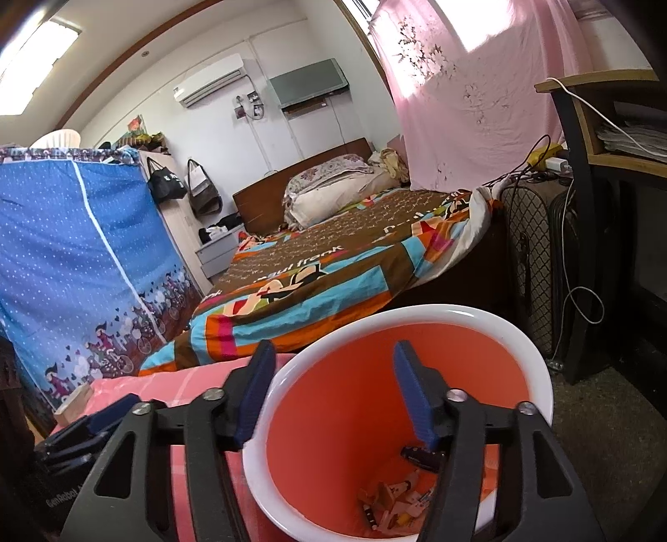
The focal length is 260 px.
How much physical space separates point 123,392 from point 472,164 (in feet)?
4.696

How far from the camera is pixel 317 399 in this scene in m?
0.287

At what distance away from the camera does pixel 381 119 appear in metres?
1.825

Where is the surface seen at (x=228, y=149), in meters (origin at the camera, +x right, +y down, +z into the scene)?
(-1.039, -1.316, 2.236)

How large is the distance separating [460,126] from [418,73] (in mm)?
421

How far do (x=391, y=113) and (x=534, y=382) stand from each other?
1964mm

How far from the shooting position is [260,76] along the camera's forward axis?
6.516 ft

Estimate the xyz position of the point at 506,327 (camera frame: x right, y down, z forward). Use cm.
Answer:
(16.7, 4.7, 20.0)

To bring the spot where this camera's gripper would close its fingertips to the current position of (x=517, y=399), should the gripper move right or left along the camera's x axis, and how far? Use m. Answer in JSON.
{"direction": "right", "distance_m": 0.160}

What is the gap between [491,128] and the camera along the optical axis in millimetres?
758

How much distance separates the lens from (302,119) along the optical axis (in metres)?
2.208

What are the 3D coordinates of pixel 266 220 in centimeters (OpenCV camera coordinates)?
(-61.1, -55.3, 234.8)

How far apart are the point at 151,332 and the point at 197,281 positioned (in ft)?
2.862

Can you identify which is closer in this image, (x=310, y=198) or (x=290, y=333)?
(x=290, y=333)

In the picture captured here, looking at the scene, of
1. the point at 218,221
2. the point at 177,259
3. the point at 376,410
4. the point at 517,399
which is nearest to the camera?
the point at 517,399

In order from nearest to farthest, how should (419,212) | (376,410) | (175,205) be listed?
1. (376,410)
2. (419,212)
3. (175,205)

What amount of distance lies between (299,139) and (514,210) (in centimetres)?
229.4

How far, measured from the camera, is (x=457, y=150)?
1.045 meters

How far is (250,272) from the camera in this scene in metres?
1.324

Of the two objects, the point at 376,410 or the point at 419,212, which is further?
the point at 419,212

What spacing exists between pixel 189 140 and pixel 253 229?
1.279 metres

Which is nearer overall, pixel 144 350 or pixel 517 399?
pixel 517 399

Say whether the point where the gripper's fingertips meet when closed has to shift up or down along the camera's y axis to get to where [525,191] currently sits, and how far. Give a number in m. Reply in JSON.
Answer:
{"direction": "up", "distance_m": 0.232}

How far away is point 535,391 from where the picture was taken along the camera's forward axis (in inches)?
5.16

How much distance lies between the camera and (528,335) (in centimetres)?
54.7

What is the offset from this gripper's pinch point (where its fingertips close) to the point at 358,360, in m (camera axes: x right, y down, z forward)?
(0.034, 0.067, 0.183)

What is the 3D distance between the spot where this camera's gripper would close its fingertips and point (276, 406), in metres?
0.163
